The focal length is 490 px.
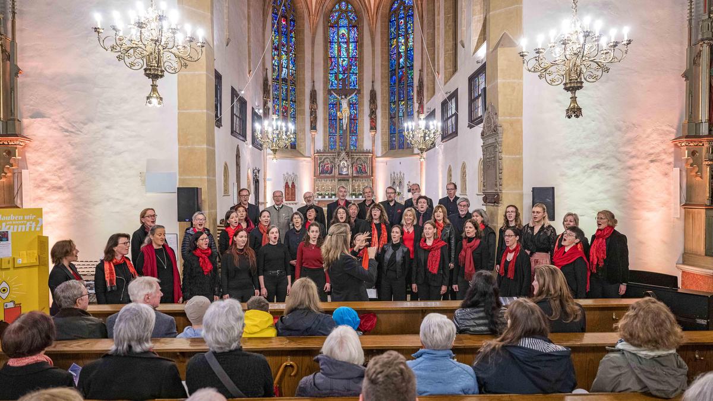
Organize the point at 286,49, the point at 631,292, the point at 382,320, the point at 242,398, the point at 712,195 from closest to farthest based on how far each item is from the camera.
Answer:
the point at 242,398 < the point at 382,320 < the point at 631,292 < the point at 712,195 < the point at 286,49

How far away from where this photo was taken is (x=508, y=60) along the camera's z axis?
8.15m

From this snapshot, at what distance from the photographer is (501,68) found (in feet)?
26.8

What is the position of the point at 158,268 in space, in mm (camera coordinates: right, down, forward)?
(-2261, 773, 5574)

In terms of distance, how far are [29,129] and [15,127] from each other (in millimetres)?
215

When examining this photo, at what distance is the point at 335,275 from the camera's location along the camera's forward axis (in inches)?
196

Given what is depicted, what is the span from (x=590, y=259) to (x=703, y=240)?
283 centimetres

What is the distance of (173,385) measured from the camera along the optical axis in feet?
8.57

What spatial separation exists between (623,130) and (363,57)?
15292 millimetres

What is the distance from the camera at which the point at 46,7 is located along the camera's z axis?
313 inches

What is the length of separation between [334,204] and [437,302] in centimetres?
437

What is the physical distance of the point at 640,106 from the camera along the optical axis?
809 centimetres

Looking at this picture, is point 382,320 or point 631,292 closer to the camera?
point 382,320

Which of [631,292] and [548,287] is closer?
[548,287]

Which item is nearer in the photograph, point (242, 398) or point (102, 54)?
point (242, 398)

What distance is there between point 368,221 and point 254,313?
12.6 feet

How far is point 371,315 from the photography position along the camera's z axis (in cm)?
455

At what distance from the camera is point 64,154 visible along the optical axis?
8008 millimetres

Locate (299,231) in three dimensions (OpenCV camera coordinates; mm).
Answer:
(-801, 432, 6828)

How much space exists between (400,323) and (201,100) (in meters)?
5.31

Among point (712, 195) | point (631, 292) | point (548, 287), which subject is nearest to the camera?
point (548, 287)

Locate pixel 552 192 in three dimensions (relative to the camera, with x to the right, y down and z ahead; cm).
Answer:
(319, -14, 793)

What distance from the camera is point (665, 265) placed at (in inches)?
317
